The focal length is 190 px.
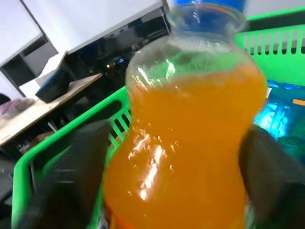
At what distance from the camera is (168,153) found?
0.262 ft

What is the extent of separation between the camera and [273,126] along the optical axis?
9.58 inches

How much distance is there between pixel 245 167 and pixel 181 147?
30mm

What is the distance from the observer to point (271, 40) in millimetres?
304

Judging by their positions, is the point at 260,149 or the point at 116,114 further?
the point at 116,114

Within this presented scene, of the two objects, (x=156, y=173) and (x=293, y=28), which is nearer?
(x=156, y=173)

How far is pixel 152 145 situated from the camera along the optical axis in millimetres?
83

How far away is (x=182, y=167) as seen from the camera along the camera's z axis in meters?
0.077

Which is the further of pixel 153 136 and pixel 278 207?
pixel 153 136

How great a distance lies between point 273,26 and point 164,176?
13.02 inches

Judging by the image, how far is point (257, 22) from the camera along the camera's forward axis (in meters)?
0.309

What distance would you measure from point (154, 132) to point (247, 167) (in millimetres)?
43

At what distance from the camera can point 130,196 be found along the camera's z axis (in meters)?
0.078

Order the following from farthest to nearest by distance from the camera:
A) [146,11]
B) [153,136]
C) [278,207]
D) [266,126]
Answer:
[146,11] → [266,126] → [153,136] → [278,207]

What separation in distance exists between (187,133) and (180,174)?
17mm

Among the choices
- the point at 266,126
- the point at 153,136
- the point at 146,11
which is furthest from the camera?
the point at 146,11

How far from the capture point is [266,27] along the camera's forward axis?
300 mm

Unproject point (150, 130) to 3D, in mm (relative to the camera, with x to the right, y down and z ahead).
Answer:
(-1, 7, 85)

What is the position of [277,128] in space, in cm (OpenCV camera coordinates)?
(16.0, 1.7, 23.8)

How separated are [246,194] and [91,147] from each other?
0.228ft

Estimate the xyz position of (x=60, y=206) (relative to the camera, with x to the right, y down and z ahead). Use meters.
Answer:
(-0.030, 0.030, 0.061)

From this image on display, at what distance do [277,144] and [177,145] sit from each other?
3.9 cm

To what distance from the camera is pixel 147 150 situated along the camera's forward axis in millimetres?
82
